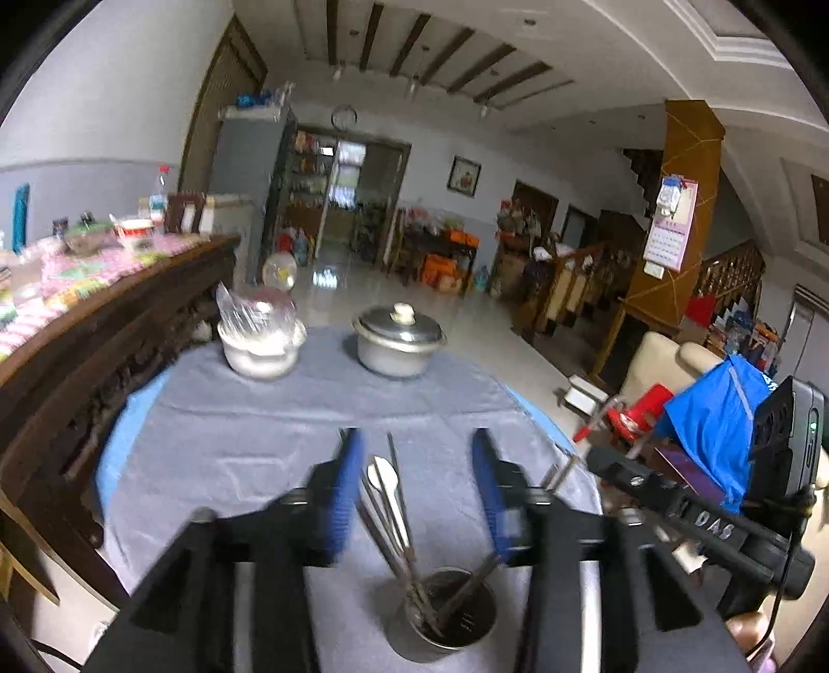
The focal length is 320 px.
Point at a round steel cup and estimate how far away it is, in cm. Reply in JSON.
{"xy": [443, 619], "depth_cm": 22.0}
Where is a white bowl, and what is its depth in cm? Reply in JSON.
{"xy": [259, 352], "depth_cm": 53.2}
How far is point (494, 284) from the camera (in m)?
5.093
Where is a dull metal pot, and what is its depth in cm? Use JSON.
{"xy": [399, 347], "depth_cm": 66.7}
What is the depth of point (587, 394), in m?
1.990
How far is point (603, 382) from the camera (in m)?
2.256
